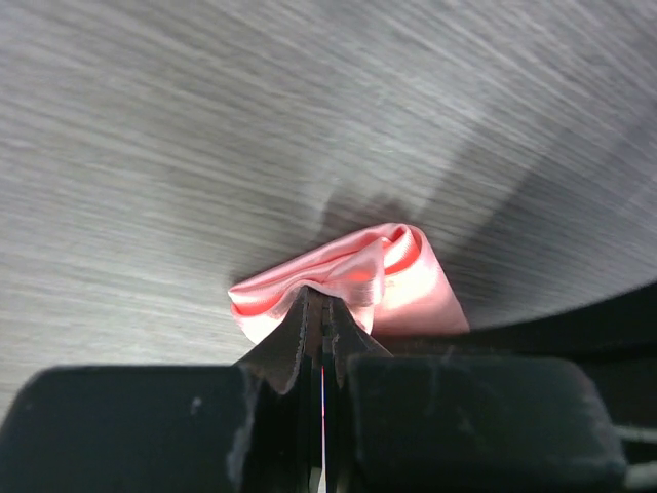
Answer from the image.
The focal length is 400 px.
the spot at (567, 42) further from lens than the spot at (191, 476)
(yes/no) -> yes
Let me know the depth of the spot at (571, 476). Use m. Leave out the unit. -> 0.029
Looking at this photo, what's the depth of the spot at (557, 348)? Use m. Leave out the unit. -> 0.134
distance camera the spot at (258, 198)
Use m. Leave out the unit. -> 0.130
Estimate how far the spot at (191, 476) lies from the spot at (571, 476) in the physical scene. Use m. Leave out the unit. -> 0.028
